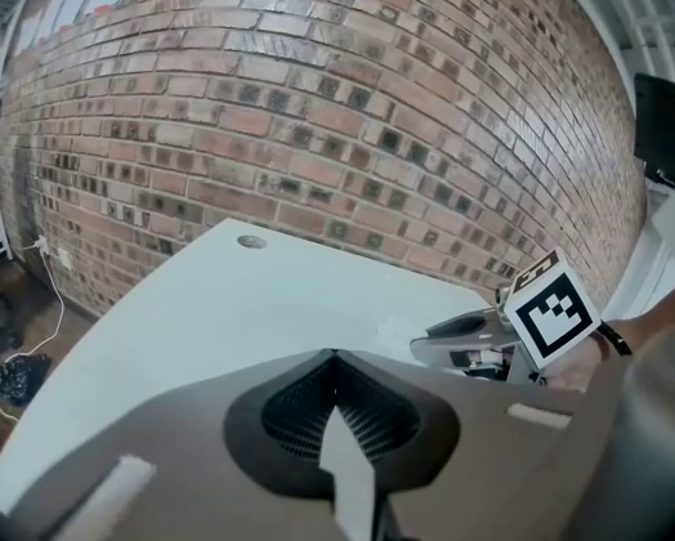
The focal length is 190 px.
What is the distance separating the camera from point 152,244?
428 mm

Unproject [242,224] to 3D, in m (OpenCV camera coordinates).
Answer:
(-0.217, -0.103, 0.409)

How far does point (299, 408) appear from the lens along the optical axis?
0.235 ft

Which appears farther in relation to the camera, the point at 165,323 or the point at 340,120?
the point at 340,120

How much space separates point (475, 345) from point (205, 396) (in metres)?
0.210

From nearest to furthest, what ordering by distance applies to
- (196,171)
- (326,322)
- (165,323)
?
(165,323), (326,322), (196,171)

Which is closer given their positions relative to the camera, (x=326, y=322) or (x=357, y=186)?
(x=326, y=322)

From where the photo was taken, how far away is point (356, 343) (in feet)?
0.782

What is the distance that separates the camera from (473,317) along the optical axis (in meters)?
0.211

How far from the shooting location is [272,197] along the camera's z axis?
0.415 m

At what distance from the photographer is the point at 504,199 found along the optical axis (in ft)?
1.511

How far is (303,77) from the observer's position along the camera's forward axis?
11.39 inches

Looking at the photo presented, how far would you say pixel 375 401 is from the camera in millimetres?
70

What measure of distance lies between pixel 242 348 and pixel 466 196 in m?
0.593

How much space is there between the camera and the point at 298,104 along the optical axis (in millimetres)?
319

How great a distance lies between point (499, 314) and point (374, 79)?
483 mm

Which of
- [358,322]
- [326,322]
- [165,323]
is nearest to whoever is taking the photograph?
[165,323]

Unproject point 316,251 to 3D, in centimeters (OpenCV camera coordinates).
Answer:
(-4.7, -4.2, 42.8)

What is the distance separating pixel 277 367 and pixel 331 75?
497mm

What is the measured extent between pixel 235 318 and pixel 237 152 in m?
0.366

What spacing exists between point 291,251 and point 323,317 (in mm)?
179

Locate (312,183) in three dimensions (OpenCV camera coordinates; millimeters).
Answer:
(-56, -196, 408)

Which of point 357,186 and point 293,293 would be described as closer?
point 293,293
